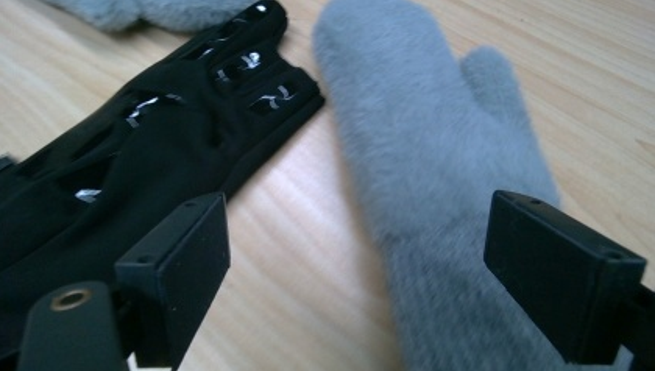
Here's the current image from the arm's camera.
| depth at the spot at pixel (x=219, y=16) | 0.212 m |
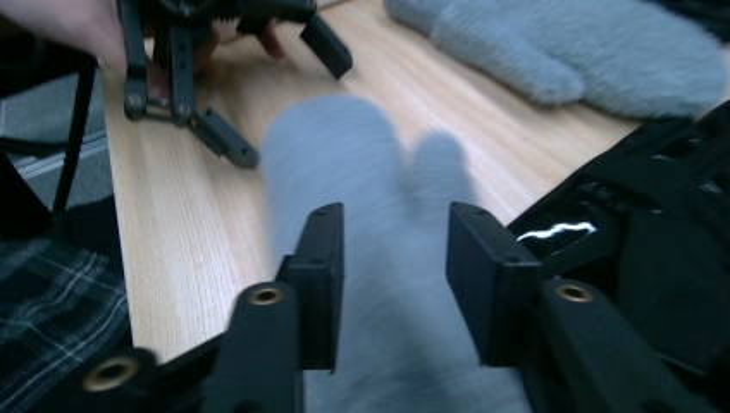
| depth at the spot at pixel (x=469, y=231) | 0.087 m |
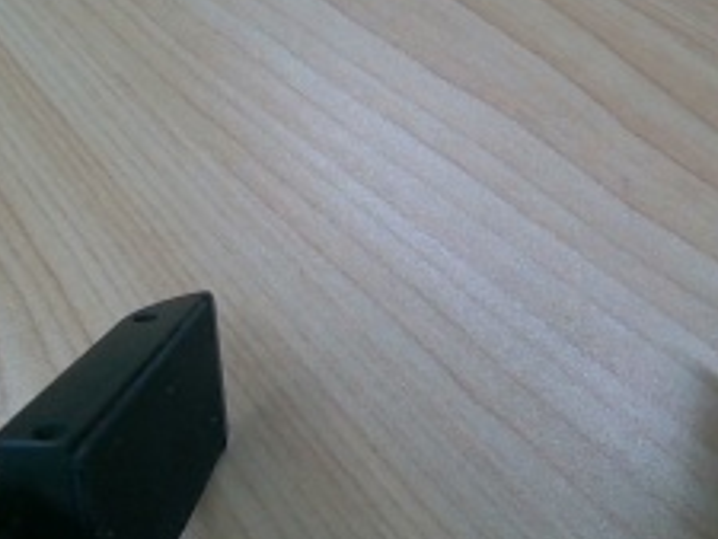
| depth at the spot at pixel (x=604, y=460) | 0.097 m |
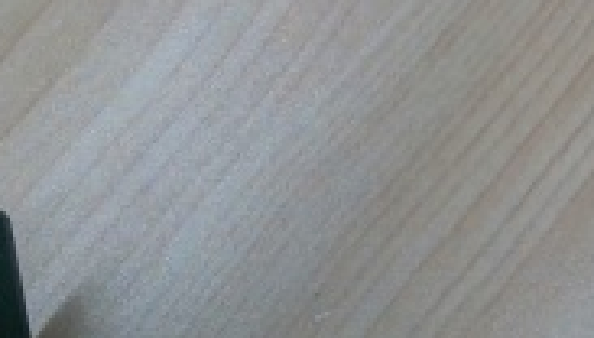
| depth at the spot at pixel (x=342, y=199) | 0.104 m |
